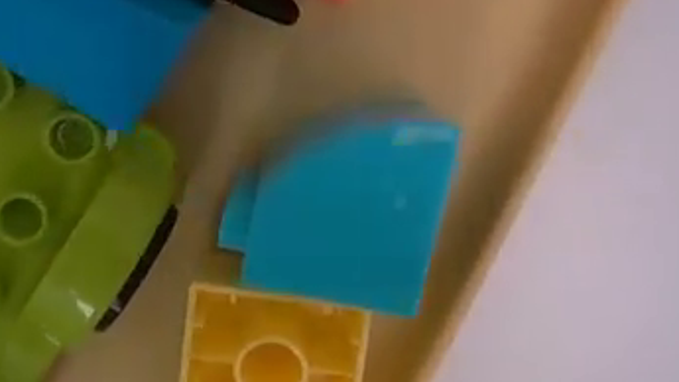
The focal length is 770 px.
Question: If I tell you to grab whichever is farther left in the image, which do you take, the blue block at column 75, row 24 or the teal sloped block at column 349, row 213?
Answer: the blue block

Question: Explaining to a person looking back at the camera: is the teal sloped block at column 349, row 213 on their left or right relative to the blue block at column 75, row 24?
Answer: left

